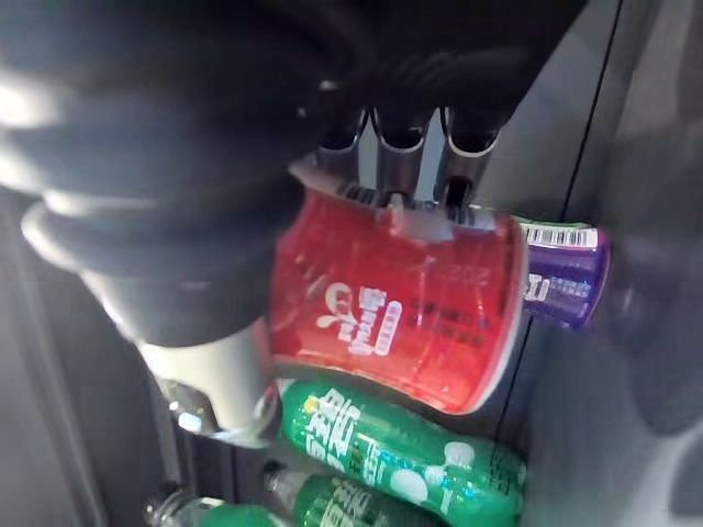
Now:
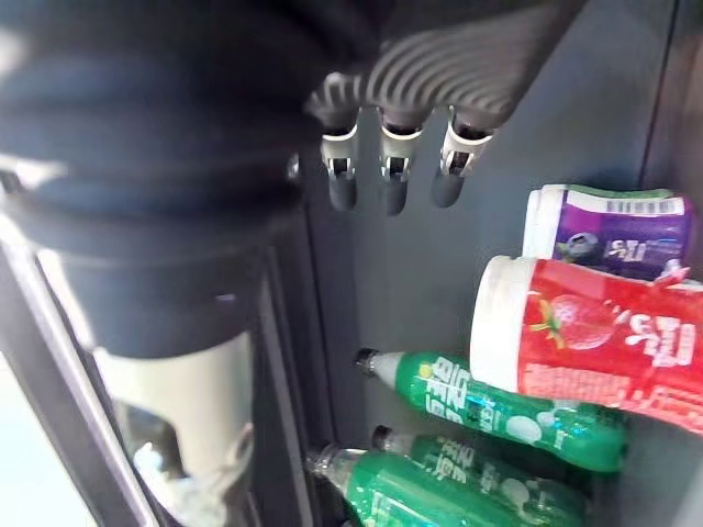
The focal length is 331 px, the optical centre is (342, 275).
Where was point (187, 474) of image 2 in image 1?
on the gripper
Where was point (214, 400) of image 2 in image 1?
on the gripper
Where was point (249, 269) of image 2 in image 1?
on the gripper
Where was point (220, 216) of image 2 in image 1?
on the gripper
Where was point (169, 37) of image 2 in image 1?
on the gripper
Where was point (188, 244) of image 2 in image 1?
on the gripper
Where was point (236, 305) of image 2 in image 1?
on the gripper
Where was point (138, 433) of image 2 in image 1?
moved
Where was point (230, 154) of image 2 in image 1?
on the gripper
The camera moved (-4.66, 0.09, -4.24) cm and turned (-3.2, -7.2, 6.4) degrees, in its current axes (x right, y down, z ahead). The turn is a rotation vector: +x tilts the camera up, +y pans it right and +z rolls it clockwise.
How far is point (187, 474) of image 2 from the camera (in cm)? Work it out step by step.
In image 1: it moves with the camera, so can't triangulate
Estimated depth ≈ 6.9 cm
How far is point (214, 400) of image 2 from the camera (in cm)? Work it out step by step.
In image 1: it moves with the camera, so can't triangulate
Estimated depth ≈ 6.7 cm
